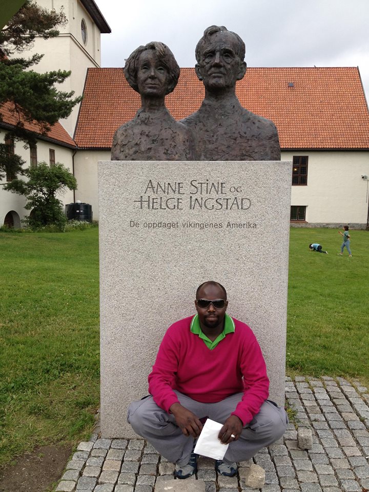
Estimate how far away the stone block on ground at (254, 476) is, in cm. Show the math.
Edge pixels: (255, 463), (255, 489)
Actual size ≈ 16.9 cm
Size in the image = 489 - 463 = 26 px
Focal length ≈ 440 px
Depth = focal length · actual size / size in the image = 440 · 16.9 / 26 = 286.0 cm
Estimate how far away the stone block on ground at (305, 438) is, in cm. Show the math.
Edge pixels: (304, 427), (304, 450)
Actual size ≈ 17.6 cm
Size in the image = 450 - 427 = 23 px
Depth = focal length · actual size / size in the image = 440 · 17.6 / 23 = 336.7 cm
